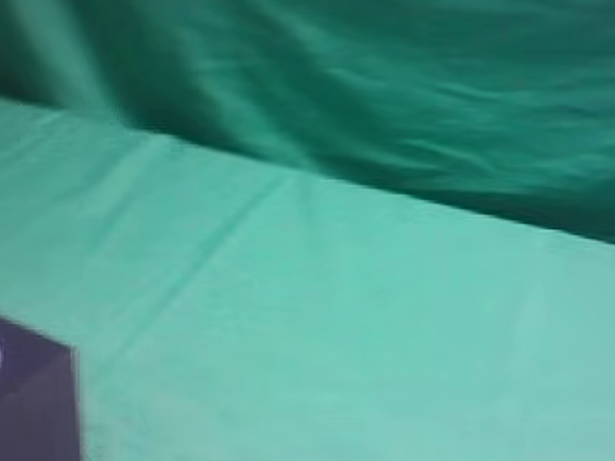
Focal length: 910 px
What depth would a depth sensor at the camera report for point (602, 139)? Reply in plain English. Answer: The distance between the lens and point (602, 139) is 29.1 inches.
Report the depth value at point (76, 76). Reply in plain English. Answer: The distance between the camera and point (76, 76) comes out to 36.1 inches.
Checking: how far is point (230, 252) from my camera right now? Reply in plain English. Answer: The z-distance from the camera to point (230, 252) is 27.4 inches.
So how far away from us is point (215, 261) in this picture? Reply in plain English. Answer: Measured from the camera, point (215, 261) is 26.9 inches away.
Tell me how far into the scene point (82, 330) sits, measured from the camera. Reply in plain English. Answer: Measured from the camera, point (82, 330) is 23.6 inches away.
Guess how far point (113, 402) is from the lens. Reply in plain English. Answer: Seen from the camera, point (113, 402) lies at a depth of 21.2 inches.
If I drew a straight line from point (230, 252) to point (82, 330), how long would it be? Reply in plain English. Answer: Between point (230, 252) and point (82, 330), the distance is 5.5 inches.
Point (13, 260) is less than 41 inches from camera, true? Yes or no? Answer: Yes.
